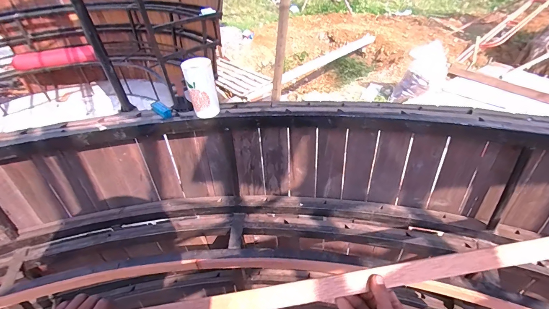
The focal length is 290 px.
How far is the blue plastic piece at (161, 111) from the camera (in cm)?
76.3
